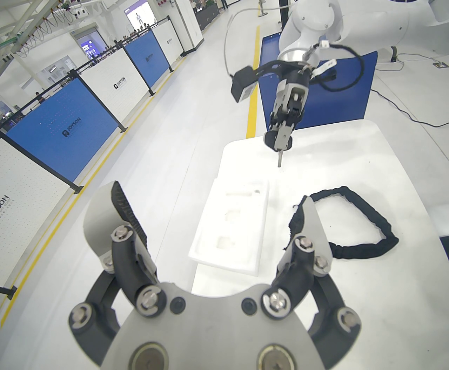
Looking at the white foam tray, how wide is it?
about 20.4 cm
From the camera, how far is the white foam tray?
about 48.8 cm
